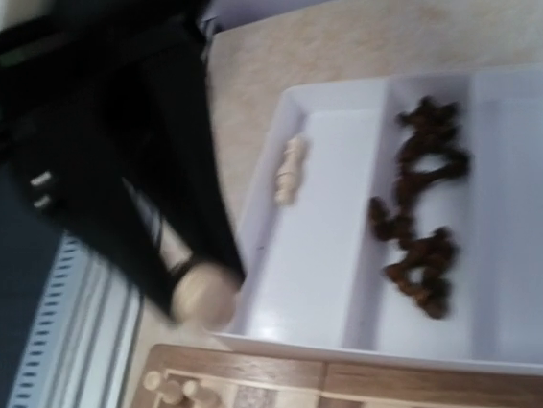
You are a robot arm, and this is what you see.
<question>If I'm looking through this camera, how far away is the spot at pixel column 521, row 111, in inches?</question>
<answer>16.0 inches</answer>
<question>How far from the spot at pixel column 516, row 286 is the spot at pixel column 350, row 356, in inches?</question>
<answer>4.9 inches</answer>
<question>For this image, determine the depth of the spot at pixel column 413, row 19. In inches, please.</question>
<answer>21.7 inches</answer>
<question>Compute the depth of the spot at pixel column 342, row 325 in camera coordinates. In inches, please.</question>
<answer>12.8 inches</answer>
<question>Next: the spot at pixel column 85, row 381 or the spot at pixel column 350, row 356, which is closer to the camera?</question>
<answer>The spot at pixel column 350, row 356</answer>
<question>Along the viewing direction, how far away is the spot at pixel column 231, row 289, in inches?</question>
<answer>6.0 inches</answer>
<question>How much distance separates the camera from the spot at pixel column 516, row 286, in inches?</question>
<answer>12.4 inches</answer>
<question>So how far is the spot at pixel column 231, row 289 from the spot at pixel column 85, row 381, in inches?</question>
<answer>12.4 inches</answer>
